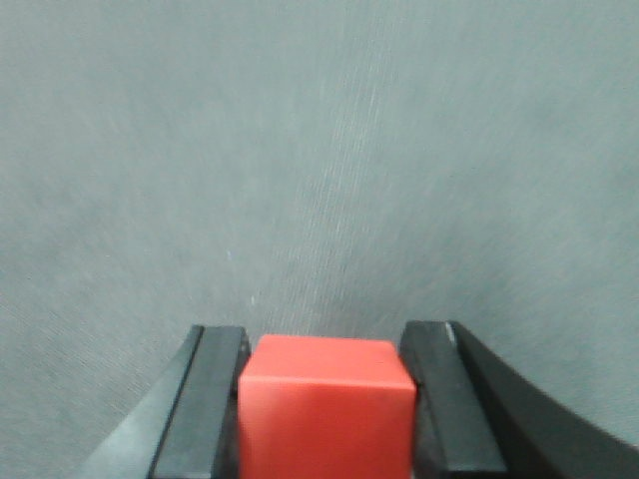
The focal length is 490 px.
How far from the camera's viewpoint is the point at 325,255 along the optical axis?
0.942ft

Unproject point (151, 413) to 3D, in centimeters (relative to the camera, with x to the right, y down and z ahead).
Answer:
(-2.8, 3.1, 8.2)

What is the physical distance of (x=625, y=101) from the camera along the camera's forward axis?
326 mm

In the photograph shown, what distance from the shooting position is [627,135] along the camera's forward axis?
31.5 cm

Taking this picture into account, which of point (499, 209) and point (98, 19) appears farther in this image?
point (98, 19)

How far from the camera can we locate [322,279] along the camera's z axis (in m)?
0.281

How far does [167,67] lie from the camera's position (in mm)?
357

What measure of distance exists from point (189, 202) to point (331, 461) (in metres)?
0.236

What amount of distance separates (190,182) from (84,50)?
0.147 meters

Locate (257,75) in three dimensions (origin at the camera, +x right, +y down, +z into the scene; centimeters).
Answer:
(-4.4, -10.5, 35.0)

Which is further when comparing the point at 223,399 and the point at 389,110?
the point at 389,110

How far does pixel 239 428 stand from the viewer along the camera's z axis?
3.60 inches

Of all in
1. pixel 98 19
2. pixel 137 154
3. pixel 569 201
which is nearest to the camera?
pixel 569 201

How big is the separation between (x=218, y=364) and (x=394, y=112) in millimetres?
267

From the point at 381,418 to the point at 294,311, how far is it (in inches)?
7.24

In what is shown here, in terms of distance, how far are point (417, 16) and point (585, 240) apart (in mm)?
200

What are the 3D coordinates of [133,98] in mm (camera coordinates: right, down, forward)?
(-129, -87, 346)

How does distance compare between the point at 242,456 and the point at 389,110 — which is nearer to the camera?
the point at 242,456

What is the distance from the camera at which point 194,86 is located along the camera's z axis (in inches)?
13.71

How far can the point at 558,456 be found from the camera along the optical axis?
2.54 inches

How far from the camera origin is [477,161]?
1.019 feet

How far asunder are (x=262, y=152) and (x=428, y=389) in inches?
9.92

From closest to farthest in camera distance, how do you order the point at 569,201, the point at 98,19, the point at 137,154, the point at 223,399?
the point at 223,399, the point at 569,201, the point at 137,154, the point at 98,19
